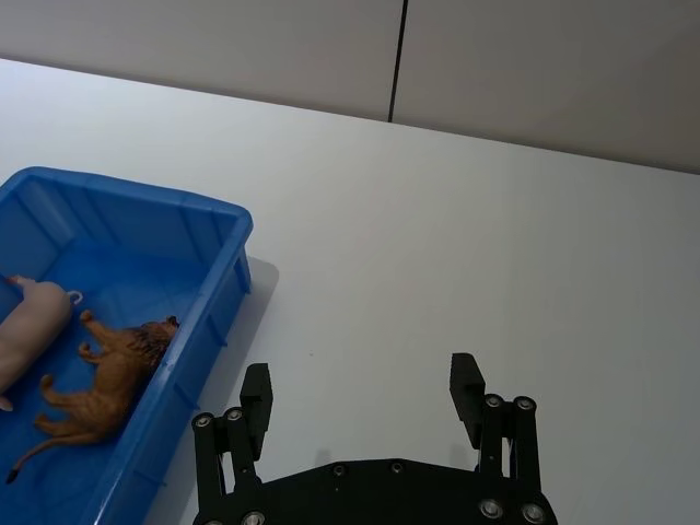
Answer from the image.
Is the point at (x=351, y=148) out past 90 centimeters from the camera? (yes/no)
No
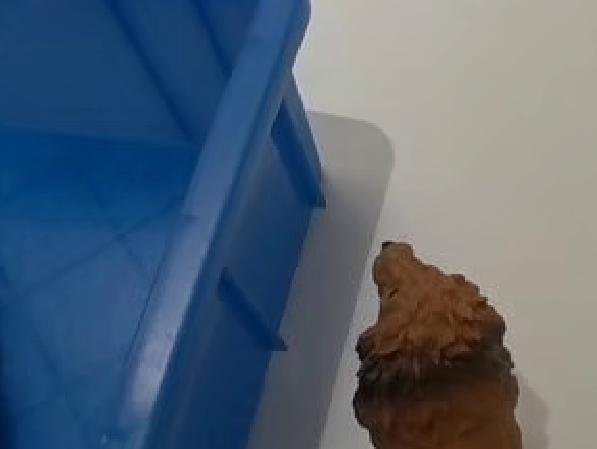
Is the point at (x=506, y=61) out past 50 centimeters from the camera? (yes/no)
No
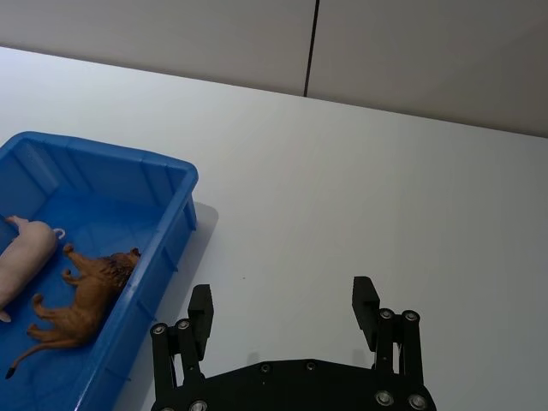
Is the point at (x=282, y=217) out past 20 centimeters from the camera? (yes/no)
Yes
